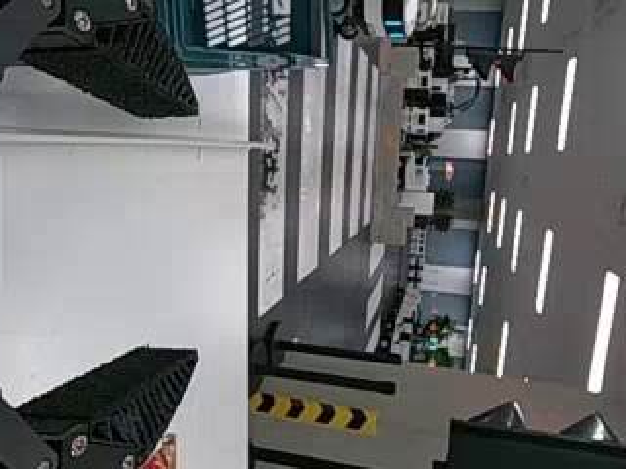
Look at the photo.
camera depth of the spot at pixel (71, 198): 0.37 m
range offset the spot at pixel (439, 258) behind the spot at pixel (292, 282): 8.64 m
the spot at pixel (609, 337) depth estimate: 3.59 m
the spot at pixel (139, 317) range from camera: 0.47 m
depth at the spot at pixel (454, 223): 11.66 m
distance from the spot at pixel (71, 198) to the spot at pixel (609, 337): 4.43 m
